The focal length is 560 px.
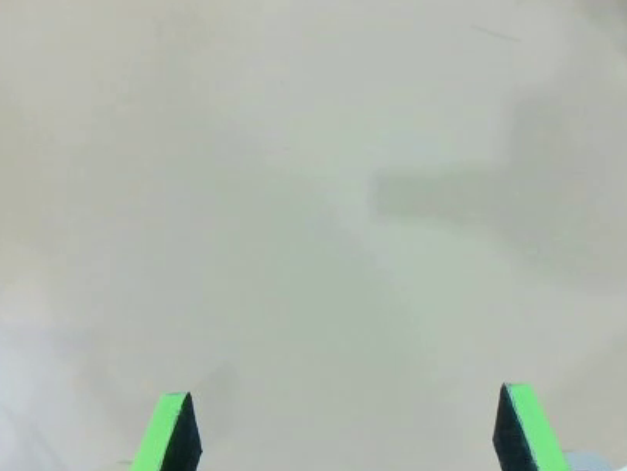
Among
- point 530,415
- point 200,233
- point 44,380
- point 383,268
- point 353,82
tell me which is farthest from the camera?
point 44,380

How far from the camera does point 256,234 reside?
0.360 m

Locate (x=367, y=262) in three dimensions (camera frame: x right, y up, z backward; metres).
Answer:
(0.033, -0.017, -0.343)

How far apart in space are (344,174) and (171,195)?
120 millimetres

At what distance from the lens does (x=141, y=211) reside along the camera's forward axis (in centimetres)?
38.0

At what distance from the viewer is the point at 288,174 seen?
13.56 inches

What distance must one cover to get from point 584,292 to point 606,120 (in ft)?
0.338

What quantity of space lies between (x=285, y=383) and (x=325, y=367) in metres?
0.033

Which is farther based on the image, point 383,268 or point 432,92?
point 383,268

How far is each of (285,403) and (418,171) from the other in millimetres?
186

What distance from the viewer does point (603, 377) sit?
318mm

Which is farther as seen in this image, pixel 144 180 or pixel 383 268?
pixel 144 180

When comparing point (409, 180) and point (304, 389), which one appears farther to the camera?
point (304, 389)

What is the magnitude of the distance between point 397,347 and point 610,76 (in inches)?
8.30

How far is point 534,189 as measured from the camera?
30.6 cm

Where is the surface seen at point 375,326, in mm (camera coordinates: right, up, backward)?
(39, -57, -352)

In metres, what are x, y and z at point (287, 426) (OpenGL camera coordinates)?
(-0.020, -0.137, -0.389)

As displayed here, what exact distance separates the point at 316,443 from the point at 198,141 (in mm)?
225

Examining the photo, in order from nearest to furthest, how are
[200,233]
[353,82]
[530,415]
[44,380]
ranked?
[530,415] → [353,82] → [200,233] → [44,380]

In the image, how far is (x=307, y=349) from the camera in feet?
1.209

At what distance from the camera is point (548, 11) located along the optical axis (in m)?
0.280

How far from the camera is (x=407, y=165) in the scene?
32.3 cm

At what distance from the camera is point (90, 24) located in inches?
14.14
